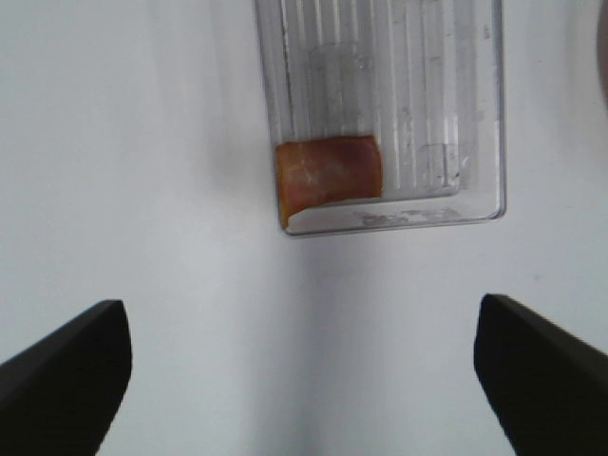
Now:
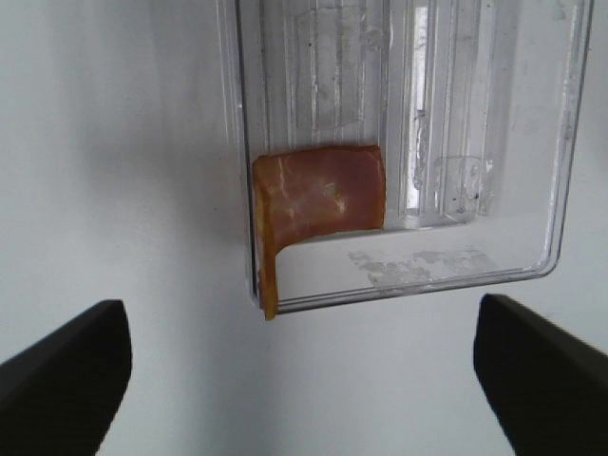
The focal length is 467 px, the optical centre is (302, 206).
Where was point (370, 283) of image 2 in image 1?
[363, 224]
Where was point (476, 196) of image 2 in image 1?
[457, 174]
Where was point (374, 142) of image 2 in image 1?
[370, 134]
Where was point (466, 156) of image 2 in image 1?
[446, 144]
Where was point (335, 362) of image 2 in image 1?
[353, 306]
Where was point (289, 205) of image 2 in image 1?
[309, 178]
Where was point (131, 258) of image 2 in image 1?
[204, 217]
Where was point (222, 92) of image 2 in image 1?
[263, 103]
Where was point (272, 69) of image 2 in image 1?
[295, 87]
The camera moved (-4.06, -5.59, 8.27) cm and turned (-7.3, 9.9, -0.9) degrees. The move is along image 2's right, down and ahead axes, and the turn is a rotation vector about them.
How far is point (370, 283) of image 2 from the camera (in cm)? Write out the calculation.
Match in image 1: (363, 224)
Lens distortion: small
Corrected for the turn = (363, 224) rotated by (7.3, -9.9, 0.9) degrees = (282, 165)
Parallax in y = 165 - 283 = -118 px
Pixels from centre = 165 - 206 = -41 px
Depth = (focal length × move down - pixels from centre × move ahead) / parallax = (467 × (-5.59) - (-41) × 8.27) / (-118) = (-2610.53 - (-339.07)) / (-118) = -2271.46 / (-118) = 19.2 cm
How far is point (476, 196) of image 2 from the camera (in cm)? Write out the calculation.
Match in image 1: (457, 174)
Lens distortion: small
Corrected for the turn = (457, 174) rotated by (7.3, -9.9, 0.9) degrees = (374, 118)
Parallax in x = 374 - 476 = -102 px
Pixels from centre = 374 - 302 = 72 px
Depth = (focal length × move right - pixels from centre × move ahead) / parallax = (467 × (-4.06) - 72 × 8.27) / (-102) = (-1896.02 - 595.44) / (-102) = -2491.46 / (-102) = 24.4 cm
